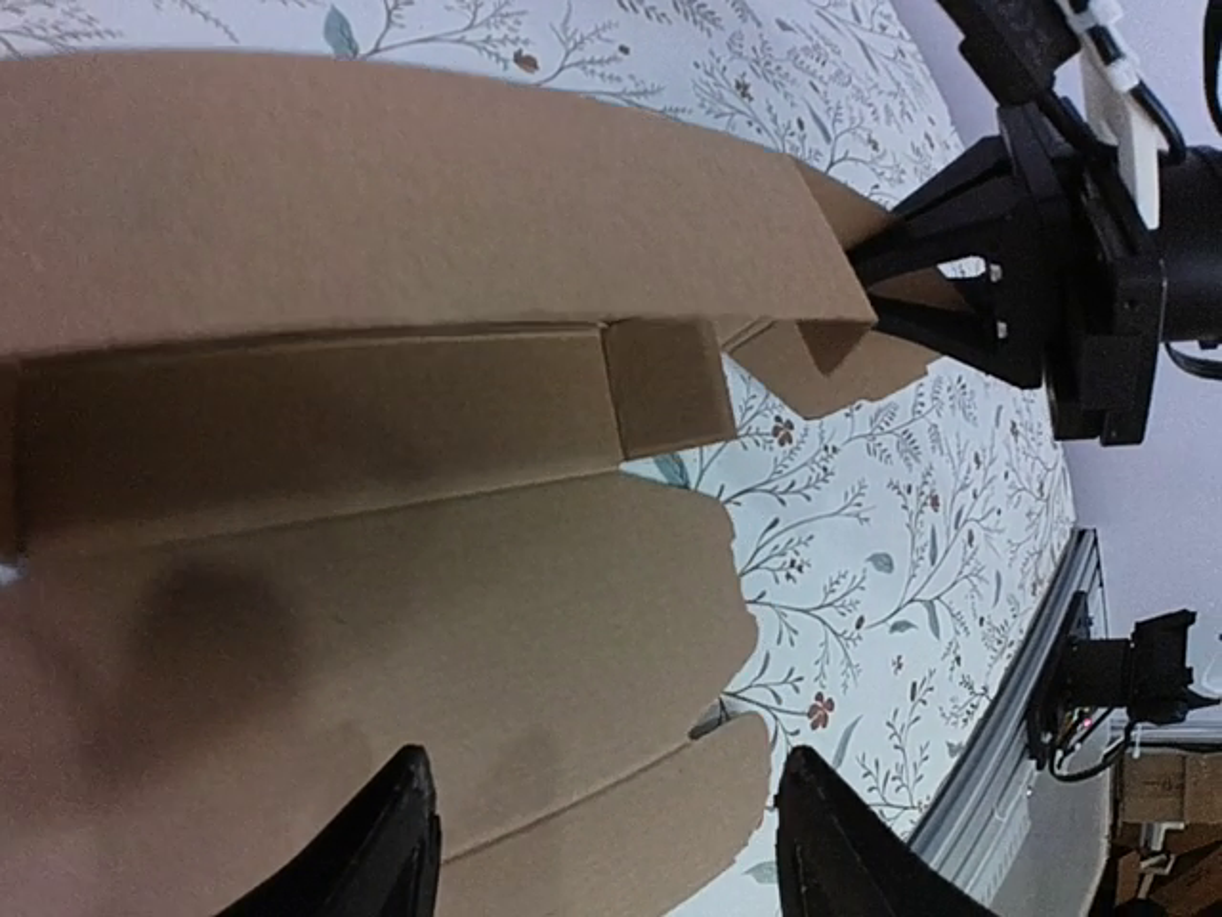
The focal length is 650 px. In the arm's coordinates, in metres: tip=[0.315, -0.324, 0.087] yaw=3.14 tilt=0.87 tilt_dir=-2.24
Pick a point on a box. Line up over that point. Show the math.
Box: at (367, 591)
Spot straight below the gripper: (425, 702)
Gap right in the picture ≈ -0.016 m
Gap up in the picture ≈ 0.029 m
Picture right, in the arm's axes = (cos(yaw), sin(yaw)) = (cos(3.14), sin(3.14)) = (-1.000, 0.002)
Picture up, in the arm's axes = (-sin(yaw), cos(yaw)) = (-0.002, -1.000)
Move = gap right · picture right + gap up · picture up = -0.016 · (-1.000, 0.002) + 0.029 · (-0.002, -1.000) = (0.016, -0.029) m
New position = tip + move = (0.315, -0.324) + (0.016, -0.029) = (0.331, -0.353) m
Distance to move = √(0.016² + (-0.029)²) = 0.033 m
Lined up before the move (within 0.02 m)? 0.033 ≥ 0.02, so no
